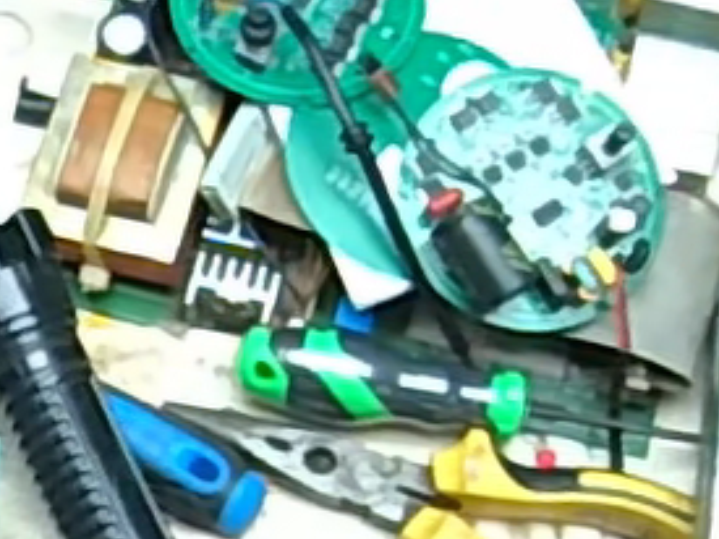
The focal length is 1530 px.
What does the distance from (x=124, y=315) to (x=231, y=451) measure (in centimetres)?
5.5

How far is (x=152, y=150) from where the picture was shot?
431mm

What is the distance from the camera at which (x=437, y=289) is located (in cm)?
41.6

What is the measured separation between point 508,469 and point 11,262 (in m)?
0.144

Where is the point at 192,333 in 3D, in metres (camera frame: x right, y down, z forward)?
(-0.048, 0.018, 0.437)

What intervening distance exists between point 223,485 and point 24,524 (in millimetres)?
58

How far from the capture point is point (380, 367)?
426 mm

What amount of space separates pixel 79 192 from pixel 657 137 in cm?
16.7

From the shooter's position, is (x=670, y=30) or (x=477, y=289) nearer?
(x=477, y=289)

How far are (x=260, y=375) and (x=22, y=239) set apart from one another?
0.244ft

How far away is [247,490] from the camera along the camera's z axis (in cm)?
41.1

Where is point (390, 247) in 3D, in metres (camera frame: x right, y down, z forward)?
(0.008, -0.006, 0.418)

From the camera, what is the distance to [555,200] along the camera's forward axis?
425 mm

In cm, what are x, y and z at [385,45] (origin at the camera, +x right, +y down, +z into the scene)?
(0.7, -6.2, 43.6)

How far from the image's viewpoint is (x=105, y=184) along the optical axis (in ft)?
1.389

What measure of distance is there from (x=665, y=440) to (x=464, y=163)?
98 mm

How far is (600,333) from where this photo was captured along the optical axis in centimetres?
42.2

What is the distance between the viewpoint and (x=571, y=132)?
0.429m

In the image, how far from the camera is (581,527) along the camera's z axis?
42.8 centimetres

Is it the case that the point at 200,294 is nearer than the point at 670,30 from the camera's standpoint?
Yes
